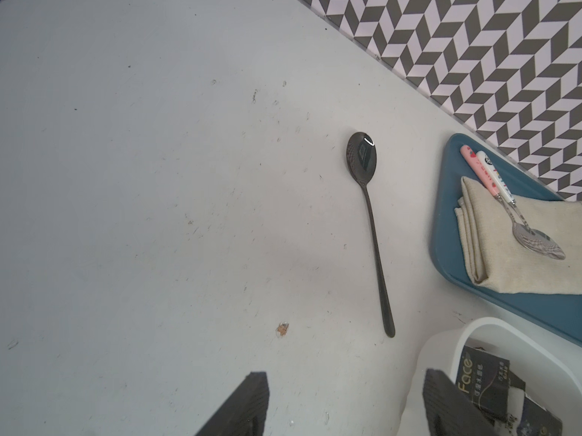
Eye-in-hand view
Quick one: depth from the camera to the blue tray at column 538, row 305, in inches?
11.1 in, roughly.
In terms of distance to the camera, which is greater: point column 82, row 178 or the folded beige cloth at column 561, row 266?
The folded beige cloth at column 561, row 266 is the farther one.
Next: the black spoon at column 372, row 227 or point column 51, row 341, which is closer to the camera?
Point column 51, row 341 is the nearer one.
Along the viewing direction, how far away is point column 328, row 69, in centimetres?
It's about 34.2 cm away.
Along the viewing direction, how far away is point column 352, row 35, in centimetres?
About 38.5 cm.
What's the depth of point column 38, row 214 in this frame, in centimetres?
Close to 21.5 cm.
